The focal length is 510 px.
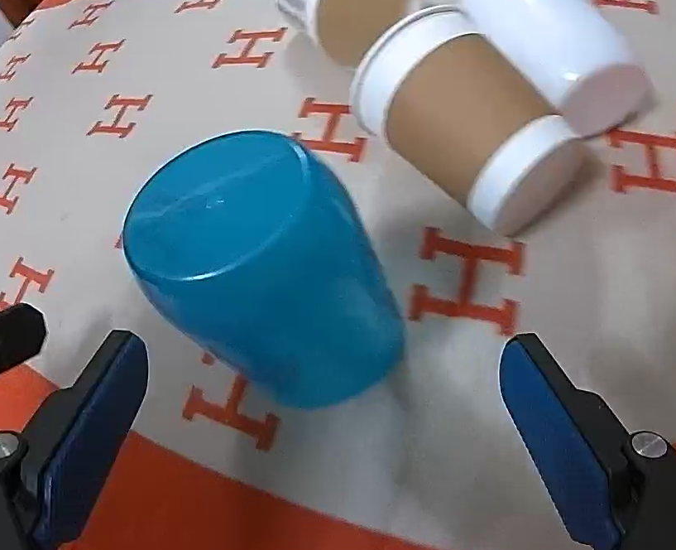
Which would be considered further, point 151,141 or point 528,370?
point 151,141

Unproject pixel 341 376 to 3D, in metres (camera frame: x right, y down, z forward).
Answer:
(0.001, 0.037, 0.185)

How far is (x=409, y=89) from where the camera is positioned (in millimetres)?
197

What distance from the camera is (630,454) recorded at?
75 millimetres

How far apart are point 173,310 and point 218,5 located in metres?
0.354

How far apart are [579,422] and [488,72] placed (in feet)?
0.491

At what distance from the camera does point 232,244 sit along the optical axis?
0.126m

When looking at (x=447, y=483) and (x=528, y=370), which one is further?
(x=447, y=483)

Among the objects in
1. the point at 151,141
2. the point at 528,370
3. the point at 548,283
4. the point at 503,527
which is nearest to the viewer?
the point at 528,370

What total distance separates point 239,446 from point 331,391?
1.98 inches

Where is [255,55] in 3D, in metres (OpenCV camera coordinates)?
(-0.059, -0.154, 0.333)

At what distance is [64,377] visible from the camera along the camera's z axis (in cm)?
24.6

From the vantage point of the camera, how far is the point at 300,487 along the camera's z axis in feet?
0.631

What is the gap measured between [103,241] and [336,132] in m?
0.155

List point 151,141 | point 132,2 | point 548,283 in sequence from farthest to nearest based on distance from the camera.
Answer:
point 132,2, point 151,141, point 548,283

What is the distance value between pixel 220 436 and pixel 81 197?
0.200 metres

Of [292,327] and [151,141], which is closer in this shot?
[292,327]

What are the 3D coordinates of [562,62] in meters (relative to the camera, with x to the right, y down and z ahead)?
(0.100, -0.090, 0.194)

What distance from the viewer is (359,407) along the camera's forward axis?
0.662 feet

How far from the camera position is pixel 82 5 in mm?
494

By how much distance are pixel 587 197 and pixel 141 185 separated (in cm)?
25.6

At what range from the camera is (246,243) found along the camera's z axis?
0.125 meters

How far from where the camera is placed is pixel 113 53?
0.400 metres
